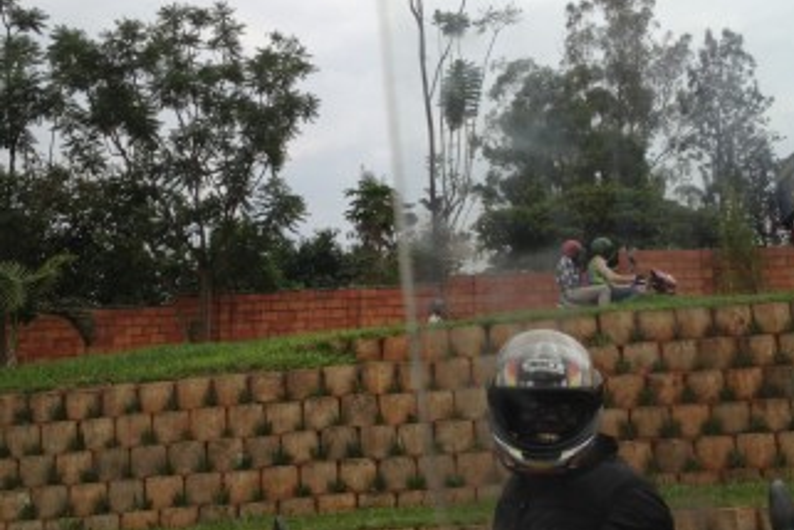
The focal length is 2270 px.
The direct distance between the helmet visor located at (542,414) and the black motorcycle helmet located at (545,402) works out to 0.14 metres.
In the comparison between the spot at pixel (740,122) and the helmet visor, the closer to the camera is the spot at pixel (740,122).
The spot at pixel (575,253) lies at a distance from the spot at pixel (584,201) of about 0.09 metres.
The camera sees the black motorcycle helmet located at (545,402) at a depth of 4.47 metres.
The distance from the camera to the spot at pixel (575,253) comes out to 4.00 metres.
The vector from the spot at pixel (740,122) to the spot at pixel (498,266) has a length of 0.64 metres.
